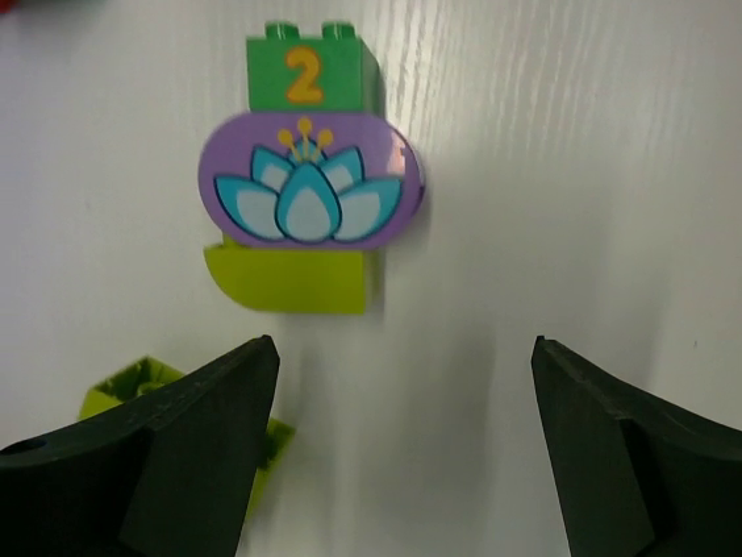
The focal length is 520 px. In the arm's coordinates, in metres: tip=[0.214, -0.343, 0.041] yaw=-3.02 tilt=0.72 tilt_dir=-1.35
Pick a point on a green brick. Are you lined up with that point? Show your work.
Green brick: at (329, 73)
Where the gripper would land if lowered vertically: (414, 325)
Error right in the picture ≈ -0.019 m
Error up in the picture ≈ 0.077 m
Picture right, in the arm's axes = (cos(yaw), sin(yaw)) = (cos(-3.02), sin(-3.02)) = (-0.993, -0.121)
Picture up, in the arm's axes = (-sin(yaw), cos(yaw)) = (0.121, -0.993)
Move = error right × picture right + error up × picture up = -0.019 × (-0.993, -0.121) + 0.077 × (0.121, -0.993) = (0.028, -0.074) m
New position = tip + move = (0.214, -0.343) + (0.028, -0.074) = (0.242, -0.417) m
Length of the move = √(0.028² + (-0.074)²) = 0.079 m
Lined up (within 0.02 m)? 0.079 ≥ 0.02, so no
